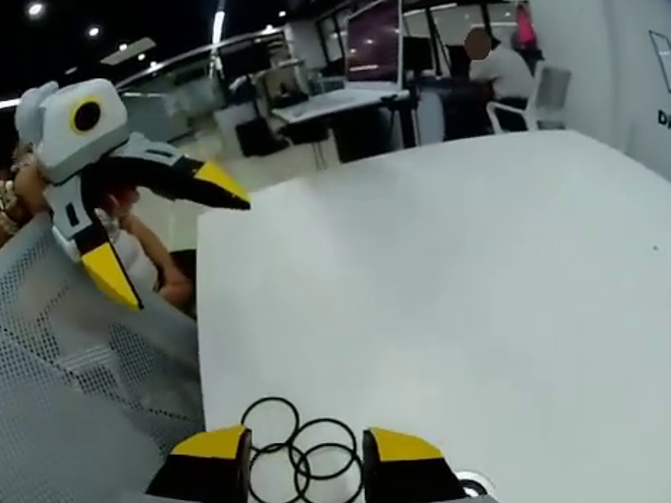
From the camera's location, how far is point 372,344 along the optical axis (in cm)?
22.5

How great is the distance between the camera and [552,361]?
17.9 cm

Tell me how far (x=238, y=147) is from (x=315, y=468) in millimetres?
3840

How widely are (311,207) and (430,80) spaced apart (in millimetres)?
2187

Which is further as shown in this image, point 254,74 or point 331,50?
point 331,50

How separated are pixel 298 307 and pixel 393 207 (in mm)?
203

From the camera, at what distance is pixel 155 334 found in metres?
0.224

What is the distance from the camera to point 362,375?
203mm

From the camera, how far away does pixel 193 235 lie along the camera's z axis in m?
2.171

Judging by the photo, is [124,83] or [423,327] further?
[124,83]

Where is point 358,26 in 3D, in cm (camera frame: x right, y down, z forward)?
(7.7, -61.2, 64.7)

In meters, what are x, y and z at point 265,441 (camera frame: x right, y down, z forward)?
(-0.045, 0.126, 0.168)

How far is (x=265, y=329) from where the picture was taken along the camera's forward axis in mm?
253

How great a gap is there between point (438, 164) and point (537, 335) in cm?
38.0

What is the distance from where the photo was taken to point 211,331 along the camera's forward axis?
25.9 cm

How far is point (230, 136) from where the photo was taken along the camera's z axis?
3.397 m

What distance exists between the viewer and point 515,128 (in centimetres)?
146.9

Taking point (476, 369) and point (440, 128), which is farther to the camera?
point (440, 128)

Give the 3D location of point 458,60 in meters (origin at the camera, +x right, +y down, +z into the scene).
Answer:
(1.377, -2.110, 2.625)

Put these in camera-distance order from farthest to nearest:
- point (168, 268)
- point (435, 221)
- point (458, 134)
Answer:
1. point (458, 134)
2. point (168, 268)
3. point (435, 221)

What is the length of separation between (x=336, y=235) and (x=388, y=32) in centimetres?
50.2

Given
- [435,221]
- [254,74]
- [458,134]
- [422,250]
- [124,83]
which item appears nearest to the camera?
[422,250]

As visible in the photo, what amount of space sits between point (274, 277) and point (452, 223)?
0.219 m
